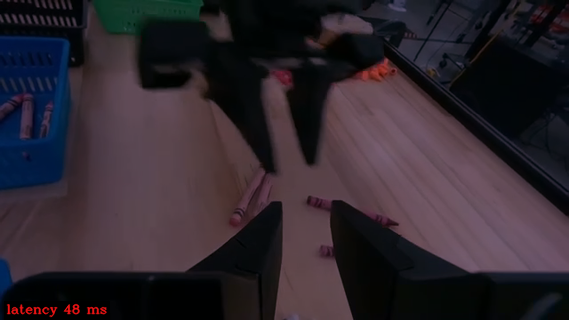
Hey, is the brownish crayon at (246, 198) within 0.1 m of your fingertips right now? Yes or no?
no
